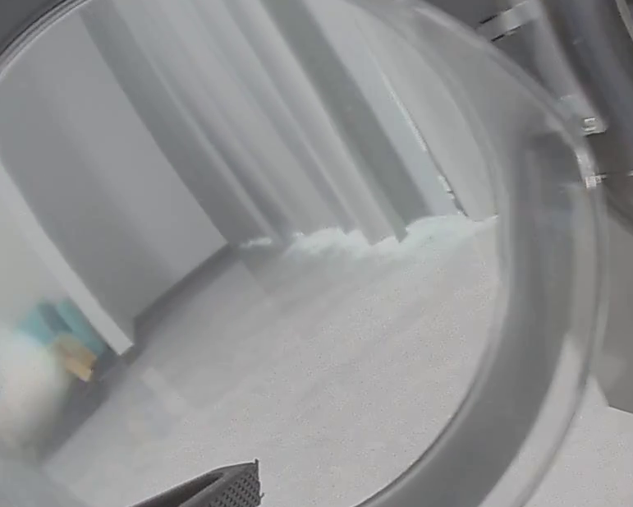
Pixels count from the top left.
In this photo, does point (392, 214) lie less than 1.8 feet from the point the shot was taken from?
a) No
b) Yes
a)
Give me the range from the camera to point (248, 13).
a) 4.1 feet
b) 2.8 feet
a)
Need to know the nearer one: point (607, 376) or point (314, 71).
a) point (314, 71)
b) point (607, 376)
b)
